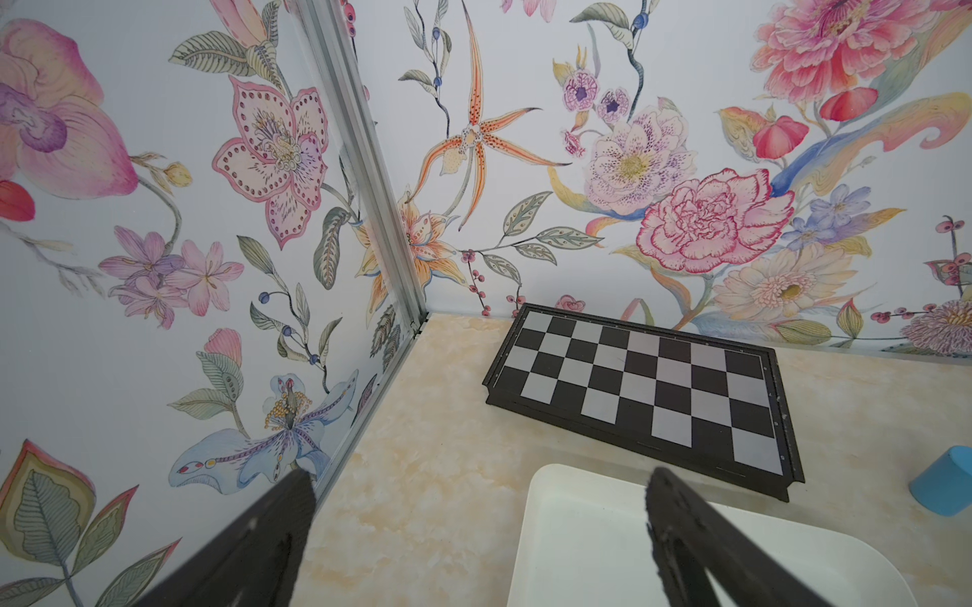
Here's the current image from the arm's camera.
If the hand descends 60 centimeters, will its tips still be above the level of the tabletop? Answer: no
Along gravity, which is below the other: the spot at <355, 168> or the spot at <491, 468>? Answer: the spot at <491, 468>
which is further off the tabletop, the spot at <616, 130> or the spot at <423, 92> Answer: the spot at <423, 92>
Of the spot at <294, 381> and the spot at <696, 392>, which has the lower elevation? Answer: the spot at <696, 392>
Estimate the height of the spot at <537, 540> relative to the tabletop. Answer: 0.0 centimeters
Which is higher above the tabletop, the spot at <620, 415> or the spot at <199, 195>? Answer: the spot at <199, 195>
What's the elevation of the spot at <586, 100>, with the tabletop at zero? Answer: 29.2 centimeters
